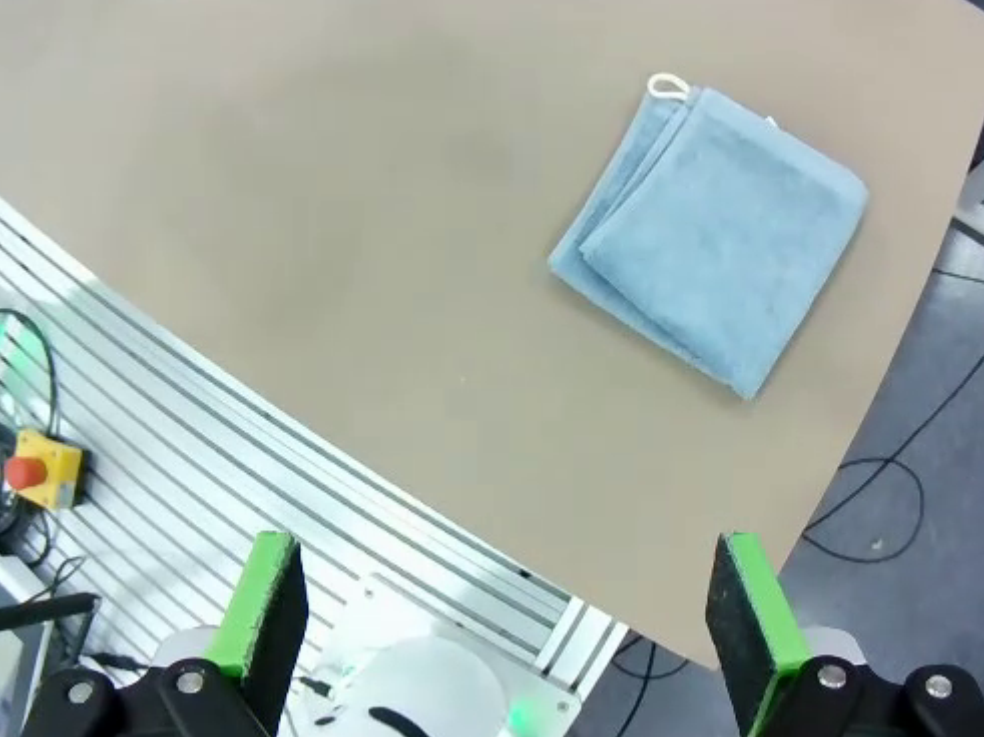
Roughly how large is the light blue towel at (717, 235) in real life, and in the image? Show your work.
Physical size ≈ 17.8 cm
Opposite edges: (608, 168), (814, 295)
Apparent size = sqrt((814 - 608)^2 + (295 - 168)^2) = 242 px
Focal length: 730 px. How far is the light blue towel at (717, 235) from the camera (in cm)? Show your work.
Distance = focal length * physical size / apparent size = 730 * 17.8 / 242 = 53.7 cm
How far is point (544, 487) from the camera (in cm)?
51.8
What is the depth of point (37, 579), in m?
0.718
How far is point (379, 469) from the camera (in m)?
0.540
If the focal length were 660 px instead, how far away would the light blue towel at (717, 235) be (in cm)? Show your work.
Distance = focal length * physical size / apparent size = 660 * 17.8 / 242 = 48.5 cm
